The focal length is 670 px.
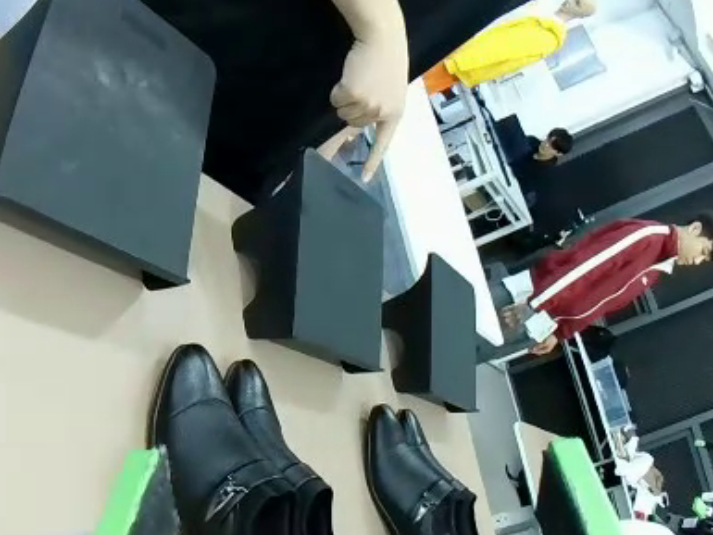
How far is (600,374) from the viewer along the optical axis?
479.4cm

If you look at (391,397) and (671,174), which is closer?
(391,397)

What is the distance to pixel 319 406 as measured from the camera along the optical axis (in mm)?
845

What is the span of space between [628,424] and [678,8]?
3242mm

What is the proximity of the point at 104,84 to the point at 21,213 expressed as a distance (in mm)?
141

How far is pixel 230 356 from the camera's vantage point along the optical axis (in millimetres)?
719

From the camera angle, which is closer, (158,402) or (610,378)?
(158,402)

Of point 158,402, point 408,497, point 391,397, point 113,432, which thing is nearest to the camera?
point 113,432

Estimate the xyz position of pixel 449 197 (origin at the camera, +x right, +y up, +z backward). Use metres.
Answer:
(0.287, 0.218, -2.058)

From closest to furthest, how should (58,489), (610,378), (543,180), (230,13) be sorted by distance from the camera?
(58,489), (230,13), (610,378), (543,180)

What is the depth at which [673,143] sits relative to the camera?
495.6cm

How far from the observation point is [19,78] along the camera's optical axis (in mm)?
467

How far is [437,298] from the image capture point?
1.126 metres

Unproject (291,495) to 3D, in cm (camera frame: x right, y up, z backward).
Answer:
(-5.5, -19.2, -54.1)

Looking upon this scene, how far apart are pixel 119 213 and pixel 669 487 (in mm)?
4692

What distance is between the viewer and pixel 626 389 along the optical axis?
15.201 feet

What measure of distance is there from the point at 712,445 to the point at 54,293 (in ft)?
15.384

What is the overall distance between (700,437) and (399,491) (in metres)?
4.195

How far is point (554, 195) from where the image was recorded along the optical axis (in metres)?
5.445

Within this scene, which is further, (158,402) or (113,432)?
(158,402)

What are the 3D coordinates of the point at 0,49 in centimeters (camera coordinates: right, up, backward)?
(-31.1, 19.2, -50.8)

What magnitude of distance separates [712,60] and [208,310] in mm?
5180

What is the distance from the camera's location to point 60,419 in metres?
0.481
